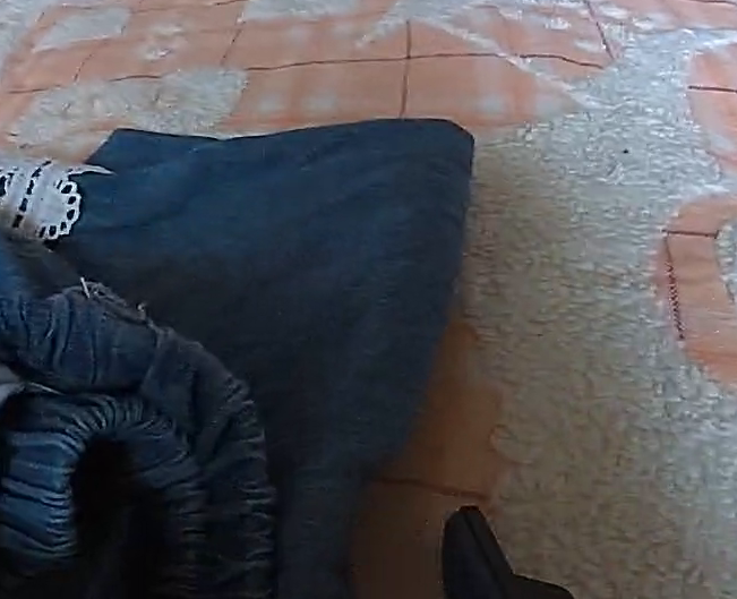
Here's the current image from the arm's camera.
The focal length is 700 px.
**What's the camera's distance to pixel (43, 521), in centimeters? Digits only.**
8.8

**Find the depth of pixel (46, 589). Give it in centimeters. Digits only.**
7.8

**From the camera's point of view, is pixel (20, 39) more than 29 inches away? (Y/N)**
N.

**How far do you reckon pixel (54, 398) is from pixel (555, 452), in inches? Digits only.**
3.7

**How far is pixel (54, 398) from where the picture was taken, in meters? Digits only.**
0.095

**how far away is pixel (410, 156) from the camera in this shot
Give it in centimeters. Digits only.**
16.2

